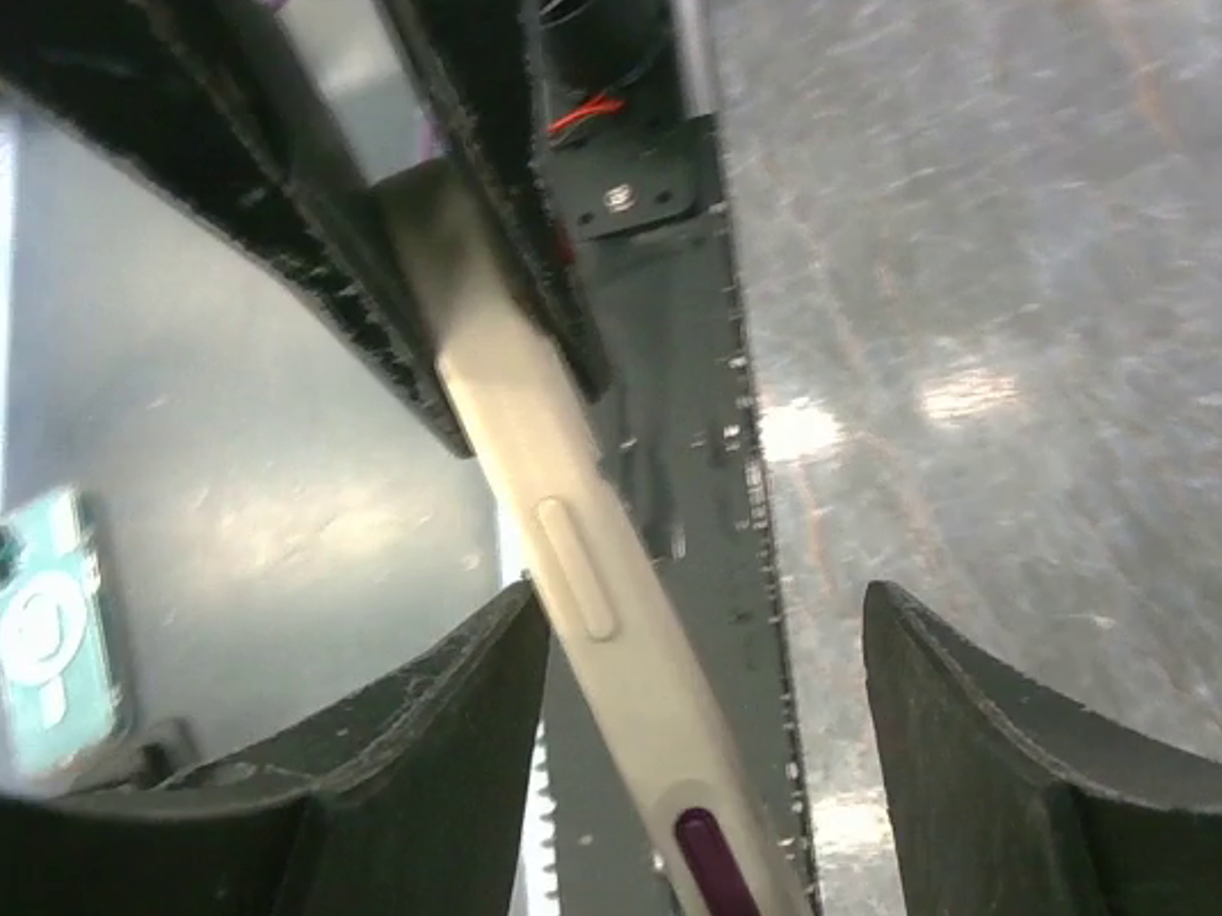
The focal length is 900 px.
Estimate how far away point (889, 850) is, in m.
0.350
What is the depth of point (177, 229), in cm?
52.1
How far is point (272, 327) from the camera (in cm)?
48.6
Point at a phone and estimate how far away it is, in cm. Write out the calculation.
Pixel: (60, 690)
Endpoints: (53, 492), (62, 773)
Apparent size = sqrt((62 - 53)^2 + (773 - 492)^2) = 281 px
Actual size: about 15.6 cm
Distance = focal length * actual size / apparent size = 900 * 15.6 / 281 = 50.0 cm
